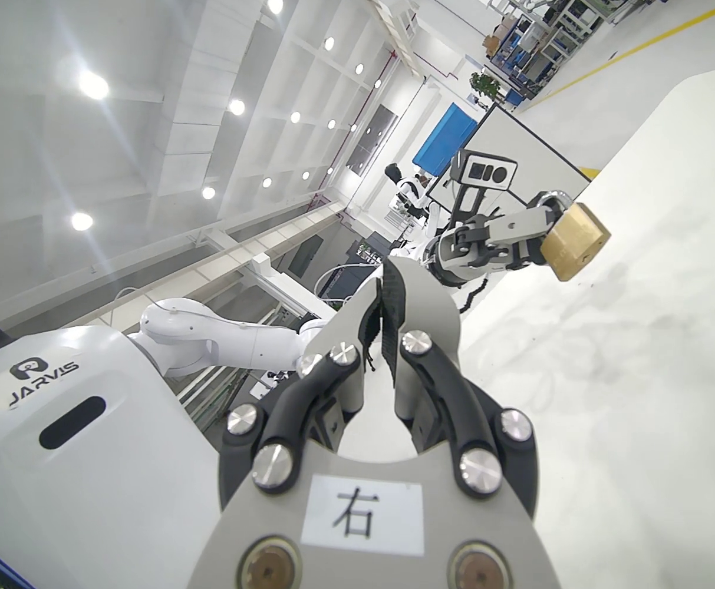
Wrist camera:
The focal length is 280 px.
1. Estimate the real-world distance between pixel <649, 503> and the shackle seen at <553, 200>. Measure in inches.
9.2
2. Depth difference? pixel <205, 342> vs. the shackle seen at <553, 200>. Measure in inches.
12.1
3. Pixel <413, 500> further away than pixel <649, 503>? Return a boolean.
False
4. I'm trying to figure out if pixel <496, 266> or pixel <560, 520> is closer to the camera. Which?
pixel <560, 520>
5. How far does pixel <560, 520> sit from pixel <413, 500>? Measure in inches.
9.6
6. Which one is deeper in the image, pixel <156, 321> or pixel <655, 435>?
pixel <156, 321>
